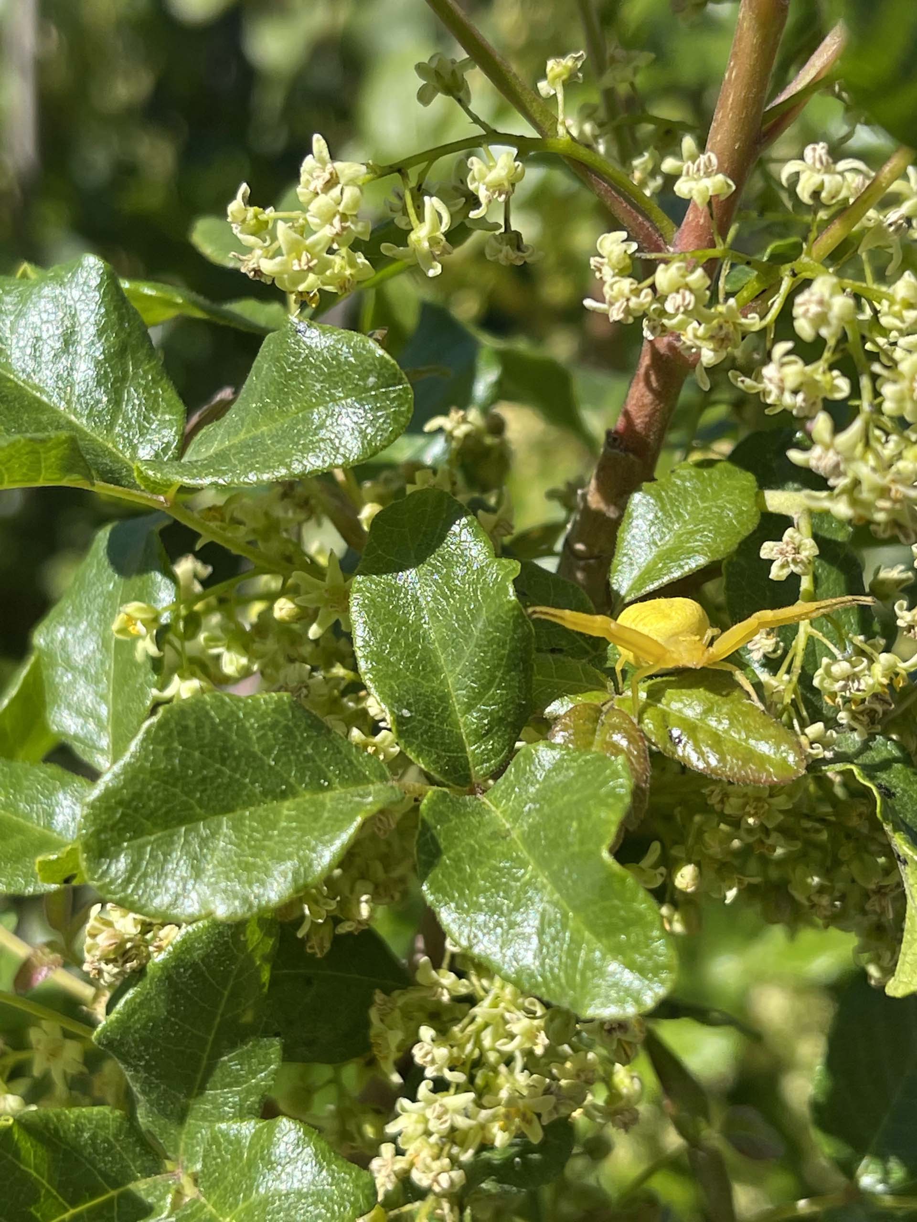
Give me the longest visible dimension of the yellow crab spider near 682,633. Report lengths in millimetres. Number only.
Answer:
28
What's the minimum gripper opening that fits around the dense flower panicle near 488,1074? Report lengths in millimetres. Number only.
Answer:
21
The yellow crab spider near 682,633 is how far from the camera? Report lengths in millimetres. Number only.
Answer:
171
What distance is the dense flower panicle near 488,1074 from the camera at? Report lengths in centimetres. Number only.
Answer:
17.8
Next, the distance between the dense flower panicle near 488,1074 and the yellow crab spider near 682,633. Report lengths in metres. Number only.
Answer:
0.042
